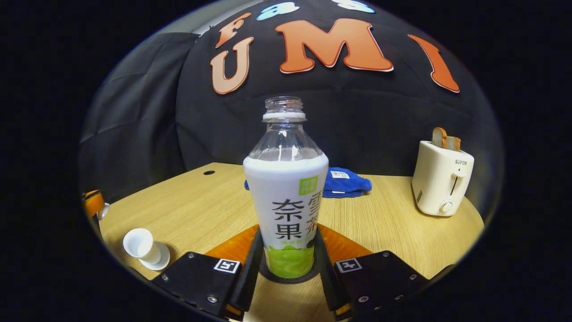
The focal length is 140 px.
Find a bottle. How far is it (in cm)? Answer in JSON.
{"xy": [284, 163], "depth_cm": 7.6}
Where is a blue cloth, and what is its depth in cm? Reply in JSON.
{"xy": [344, 182], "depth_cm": 31.3}
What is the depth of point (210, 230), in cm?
21.2
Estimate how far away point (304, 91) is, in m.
0.346
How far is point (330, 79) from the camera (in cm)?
29.9
